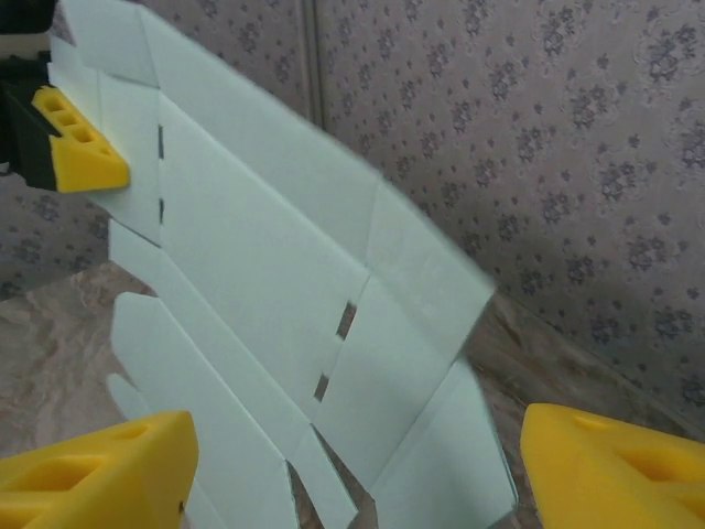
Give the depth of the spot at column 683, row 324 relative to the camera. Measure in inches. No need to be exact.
19 in
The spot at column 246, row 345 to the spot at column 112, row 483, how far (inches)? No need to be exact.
6 in
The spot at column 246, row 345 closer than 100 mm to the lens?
nope
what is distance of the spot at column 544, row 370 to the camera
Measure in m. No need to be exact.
0.56 m
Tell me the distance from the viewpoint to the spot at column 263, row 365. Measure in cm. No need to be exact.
22 cm
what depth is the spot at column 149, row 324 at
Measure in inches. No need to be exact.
12 in
